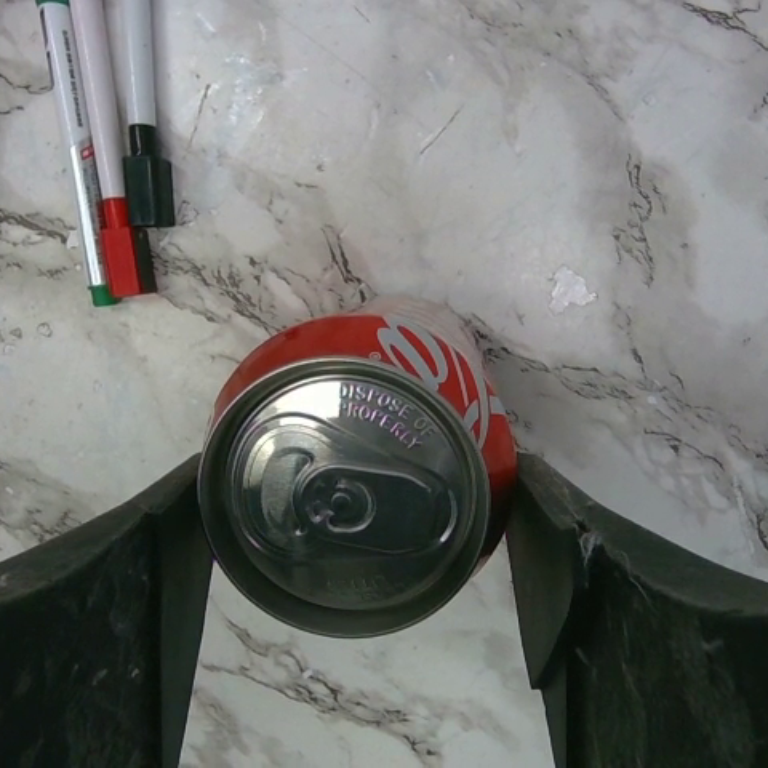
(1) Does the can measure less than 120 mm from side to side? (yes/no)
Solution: yes
